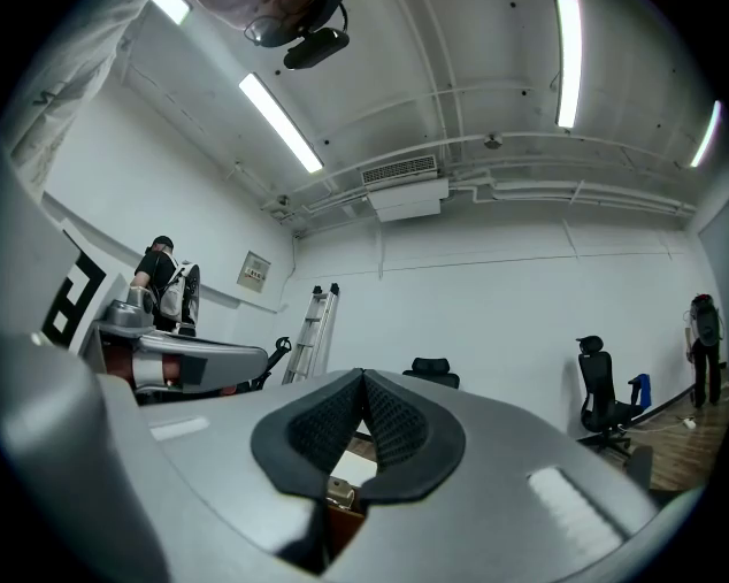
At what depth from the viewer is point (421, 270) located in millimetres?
3238

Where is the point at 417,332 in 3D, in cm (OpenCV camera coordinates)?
(91.7, 71.2, 285.9)

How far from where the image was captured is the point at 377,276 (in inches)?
141.91

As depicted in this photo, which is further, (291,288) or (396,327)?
(291,288)

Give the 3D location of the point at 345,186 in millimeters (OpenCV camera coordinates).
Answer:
(-447, -2494, 3720)

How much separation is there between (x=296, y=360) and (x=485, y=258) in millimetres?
4173

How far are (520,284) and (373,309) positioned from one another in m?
2.706

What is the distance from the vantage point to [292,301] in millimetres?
4372

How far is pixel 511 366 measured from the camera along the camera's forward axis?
204.4 centimetres

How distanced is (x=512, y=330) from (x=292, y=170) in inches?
206.63

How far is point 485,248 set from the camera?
9.253 feet

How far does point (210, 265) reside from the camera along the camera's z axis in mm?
2854

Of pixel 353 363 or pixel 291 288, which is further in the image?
pixel 291 288

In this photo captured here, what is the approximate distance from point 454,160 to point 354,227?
2832mm

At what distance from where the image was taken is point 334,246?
4.501 meters

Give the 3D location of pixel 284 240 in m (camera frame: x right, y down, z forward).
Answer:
(-2.351, -1.487, 4.697)

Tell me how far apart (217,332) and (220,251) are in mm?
1762

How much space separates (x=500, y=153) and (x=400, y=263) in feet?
10.626

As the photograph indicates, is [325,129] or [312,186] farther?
[312,186]

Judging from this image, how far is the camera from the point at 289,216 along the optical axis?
427.9cm

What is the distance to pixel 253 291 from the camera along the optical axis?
12.494 ft
